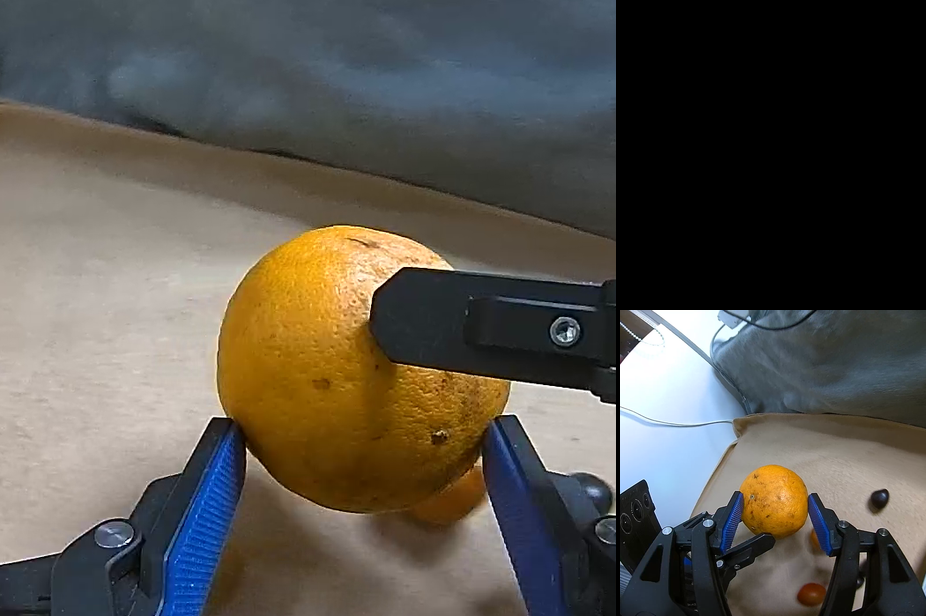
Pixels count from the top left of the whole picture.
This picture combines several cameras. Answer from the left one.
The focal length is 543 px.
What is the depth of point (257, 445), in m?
0.115
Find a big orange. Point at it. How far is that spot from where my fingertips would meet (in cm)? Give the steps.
Where the fingertips would meet: pixel (364, 428), depth: about 13.1 cm
Big orange: pixel (350, 373), depth: about 10.7 cm
Forward = object depth - fingertip depth = 10.7 - 13.1 = -2.4 cm
Right of the fingertips: about -0.3 cm
Down from the fingertips: about -1.8 cm
Distance = sqrt(forward^2 + right^2 + down^2) = sqrt((-2.4)^2 + (-0.3)^2 + (-1.8)^2) = 3.0 cm
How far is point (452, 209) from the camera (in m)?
0.296
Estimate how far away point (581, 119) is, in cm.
25.3
